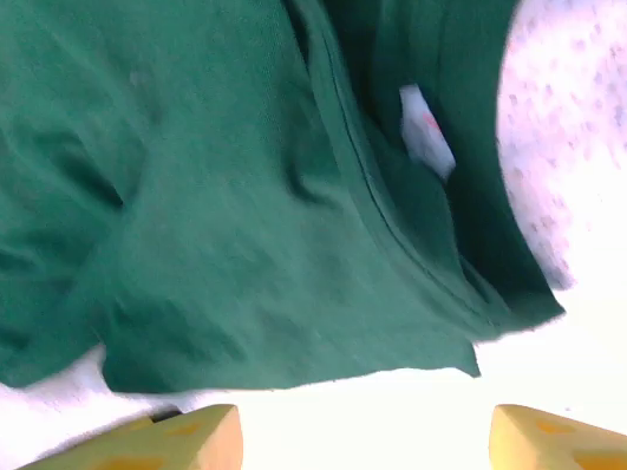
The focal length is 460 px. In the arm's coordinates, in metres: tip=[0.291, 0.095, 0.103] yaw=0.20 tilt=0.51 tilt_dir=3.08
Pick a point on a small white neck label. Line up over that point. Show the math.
Small white neck label: pixel (425, 130)
Going straight down, the gripper lands at: (460, 306)
Error right in the picture ≈ -0.022 m
Error up in the picture ≈ 0.051 m
Picture right, in the arm's axes = (cos(yaw), sin(yaw)) = (cos(0.20), sin(0.20)) = (0.980, 0.199)
Picture up, in the arm's axes = (-sin(yaw), cos(yaw)) = (-0.199, 0.980)
Move = error right · picture right + error up · picture up = -0.022 · (0.980, 0.199) + 0.051 · (-0.199, 0.980) = (-0.032, 0.046) m
New position = tip + move = (0.291, 0.095) + (-0.032, 0.046) = (0.259, 0.141) m
Length of the move = √((-0.032)² + 0.046²) = 0.056 m
Lined up before moving (within 0.02 m)? 0.056 ≥ 0.02, so no
